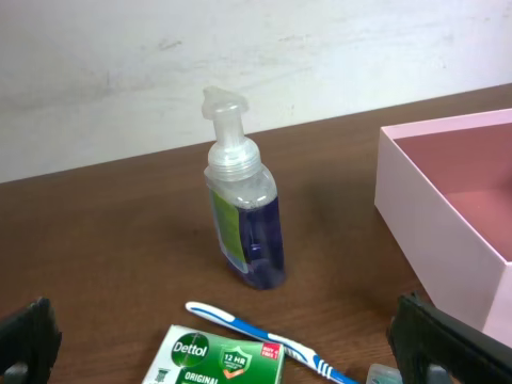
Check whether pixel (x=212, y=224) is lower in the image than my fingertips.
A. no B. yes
A
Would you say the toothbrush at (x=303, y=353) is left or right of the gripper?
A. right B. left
A
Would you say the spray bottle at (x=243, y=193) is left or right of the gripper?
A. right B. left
A
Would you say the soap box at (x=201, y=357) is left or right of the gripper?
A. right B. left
B
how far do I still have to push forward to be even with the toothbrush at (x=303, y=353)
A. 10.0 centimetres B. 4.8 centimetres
A
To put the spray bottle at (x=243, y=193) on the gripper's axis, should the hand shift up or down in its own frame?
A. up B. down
B
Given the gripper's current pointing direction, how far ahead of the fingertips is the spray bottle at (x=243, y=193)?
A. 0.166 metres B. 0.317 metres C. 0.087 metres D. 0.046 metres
A
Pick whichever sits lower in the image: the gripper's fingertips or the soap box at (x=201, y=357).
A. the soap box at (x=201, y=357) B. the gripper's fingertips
A
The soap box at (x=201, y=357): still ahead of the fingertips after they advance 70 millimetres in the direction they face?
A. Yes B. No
A
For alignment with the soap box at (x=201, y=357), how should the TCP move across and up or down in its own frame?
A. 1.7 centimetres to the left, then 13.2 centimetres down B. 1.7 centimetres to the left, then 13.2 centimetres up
A
